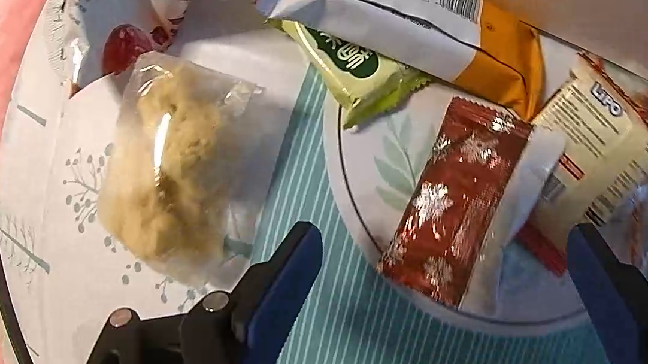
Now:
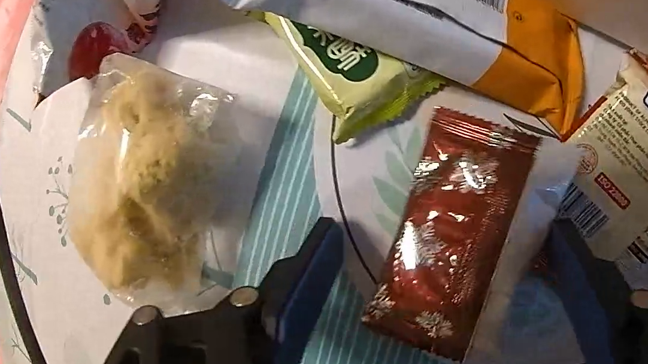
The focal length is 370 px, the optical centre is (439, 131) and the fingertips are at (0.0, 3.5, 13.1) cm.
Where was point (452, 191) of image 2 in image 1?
[462, 162]
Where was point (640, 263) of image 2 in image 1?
[597, 226]
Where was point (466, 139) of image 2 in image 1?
[475, 122]
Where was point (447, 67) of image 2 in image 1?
[433, 67]
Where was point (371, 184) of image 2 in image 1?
[372, 164]
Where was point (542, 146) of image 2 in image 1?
[534, 132]
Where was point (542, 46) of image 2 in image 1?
[509, 50]
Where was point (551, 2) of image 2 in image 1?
[517, 14]
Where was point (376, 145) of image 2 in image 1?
[375, 131]
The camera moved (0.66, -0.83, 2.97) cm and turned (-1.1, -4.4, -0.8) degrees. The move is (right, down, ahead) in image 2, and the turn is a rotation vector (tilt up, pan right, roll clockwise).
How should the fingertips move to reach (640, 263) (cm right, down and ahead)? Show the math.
Match in image 1: (597, 226)
Lens distortion: too large to triangulate
Depth ≈ 11.5 cm
Right of the camera ≈ 7.4 cm
Down from the camera ≈ 4.8 cm
From the fingertips = (right, down, depth) − fingertips = (7.4, 4.8, 11.5) − (0.0, 3.5, 13.1) = (7.4, 1.3, -1.6) cm
Between the fingers? no
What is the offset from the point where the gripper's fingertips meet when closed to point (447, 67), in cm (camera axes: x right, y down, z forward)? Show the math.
Match in image 1: (433, 67)
Lens distortion: small
Corrected for the turn = (433, 67) rotated by (1.1, 4.4, 0.8) degrees = (462, 60)
Shift in x = 462 − 447 = 15 px
Pixels from centre = 462 − 439 = 23 px
Depth = (focal length × move right − pixels from centre × move ahead) / shift = (370 × 0.66 − 23 × 2.97) / 15 = (244.2 − 68.31) / 15 = 175.89 / 15 = 11.7 cm
Right of the camera = (x − centre x) × depth / focal length = (447 − 439) × 11.7 / 370 = 0.3 cm
Down from the camera = (y − centre y) × depth / focal length = (67 − 131) × 11.7 / 370 = -2.0 cm
From the fingertips = (right, down, depth) − fingertips = (0.3, -2.0, 11.7) − (0.0, 3.5, 13.1) = (0.3, -5.5, -1.4) cm
Between the fingers? no
